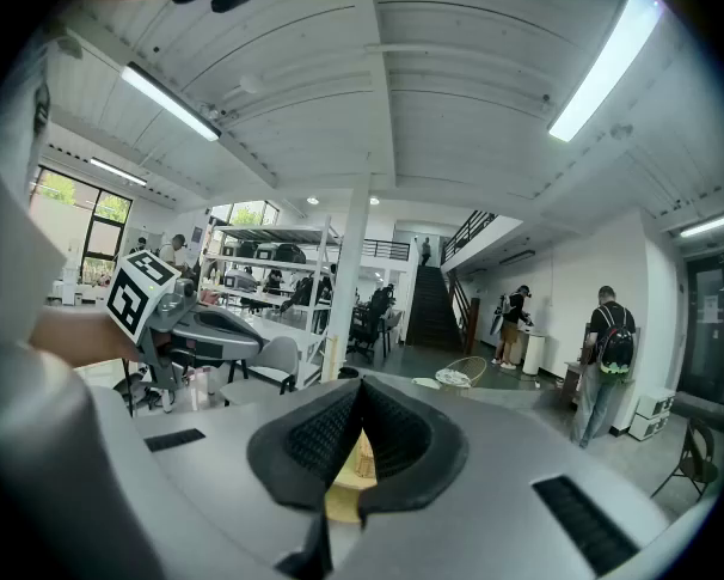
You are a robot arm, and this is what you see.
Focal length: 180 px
Give me the depth of the surface at [520, 298]. [metres]
2.83m.
Which is closer to the camera if you compare the surface at [360, 255] and the surface at [259, 385]?
The surface at [259, 385].
If you measured from the camera, would the surface at [300, 227] or the surface at [413, 317] be closer?
The surface at [300, 227].
